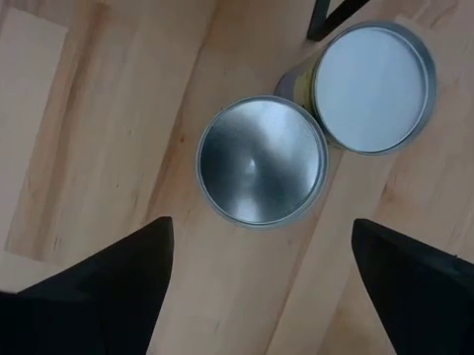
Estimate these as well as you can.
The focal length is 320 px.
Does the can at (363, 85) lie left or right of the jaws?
Right.
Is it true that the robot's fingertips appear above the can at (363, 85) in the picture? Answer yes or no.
No.
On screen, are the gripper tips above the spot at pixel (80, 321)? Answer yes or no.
Yes.
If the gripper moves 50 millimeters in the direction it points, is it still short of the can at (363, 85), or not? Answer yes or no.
Yes.
